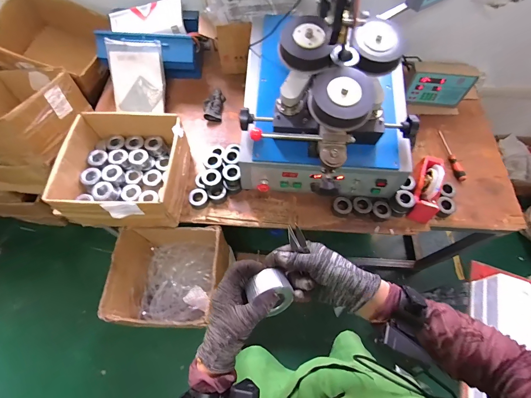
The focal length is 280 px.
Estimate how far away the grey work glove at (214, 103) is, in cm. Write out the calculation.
Edges: (217, 88), (211, 121)
Physical span ≈ 13.3 cm
Apparent span = √((217 − 211)² + (121 − 88)²) = 34 px
Distance = focal length × physical span ÷ apparent span = 280 × 13.3 ÷ 34 = 109.5 cm
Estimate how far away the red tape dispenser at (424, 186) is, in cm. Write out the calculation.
Edges: (432, 156), (421, 223)
Physical span ≈ 21.9 cm
Apparent span = √((432 − 421)² + (223 − 156)²) = 68 px
Distance = focal length × physical span ÷ apparent span = 280 × 21.9 ÷ 68 = 90.2 cm
